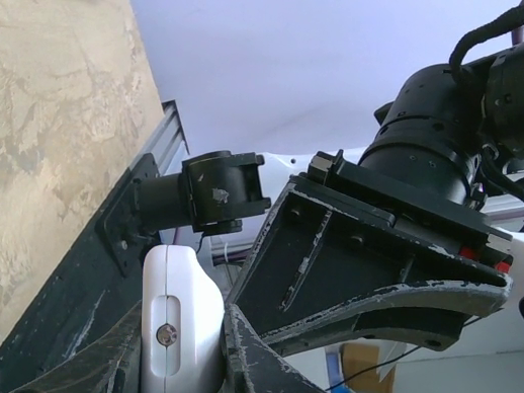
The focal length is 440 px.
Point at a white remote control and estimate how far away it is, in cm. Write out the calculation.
Position in the image: (180, 301)
Opposite edges: (142, 340), (219, 342)
Size in the image = sqrt((219 - 142)**2 + (342 - 340)**2) = 77 px
True size ~ 1.9 cm
Distance = focal length * true size / size in the image = 440 * 1.9 / 77 = 10.9 cm
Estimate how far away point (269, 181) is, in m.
0.465
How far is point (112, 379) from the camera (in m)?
0.079
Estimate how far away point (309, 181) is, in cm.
19.8
